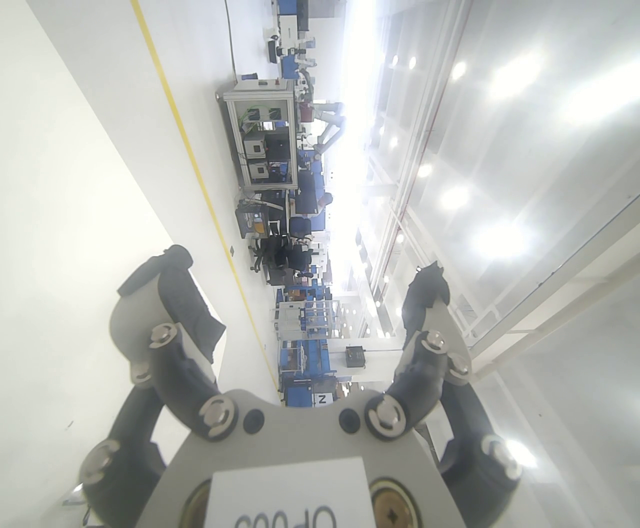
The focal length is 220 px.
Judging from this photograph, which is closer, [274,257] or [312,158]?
[312,158]

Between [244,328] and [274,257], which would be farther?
[274,257]

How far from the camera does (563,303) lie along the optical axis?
3.01 metres

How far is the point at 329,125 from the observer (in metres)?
3.36

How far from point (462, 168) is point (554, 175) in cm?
142.2

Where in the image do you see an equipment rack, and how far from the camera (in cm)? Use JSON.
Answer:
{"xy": [260, 134], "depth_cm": 309.0}

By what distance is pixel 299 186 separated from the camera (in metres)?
3.53

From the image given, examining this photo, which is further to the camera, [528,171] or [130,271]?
[528,171]

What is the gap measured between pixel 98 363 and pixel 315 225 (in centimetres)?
422.5

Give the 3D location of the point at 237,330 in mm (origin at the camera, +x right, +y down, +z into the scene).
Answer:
(-969, 944, 3081)

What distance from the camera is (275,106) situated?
2.85 m

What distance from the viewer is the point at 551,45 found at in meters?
2.58

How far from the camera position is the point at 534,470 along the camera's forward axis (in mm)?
3433

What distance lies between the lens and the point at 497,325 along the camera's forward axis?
3700mm

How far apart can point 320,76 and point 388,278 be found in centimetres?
526.3

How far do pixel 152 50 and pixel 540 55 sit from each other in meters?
4.20

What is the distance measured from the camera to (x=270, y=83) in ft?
9.63

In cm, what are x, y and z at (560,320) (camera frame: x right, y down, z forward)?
(355.6, 82.0, 313.8)
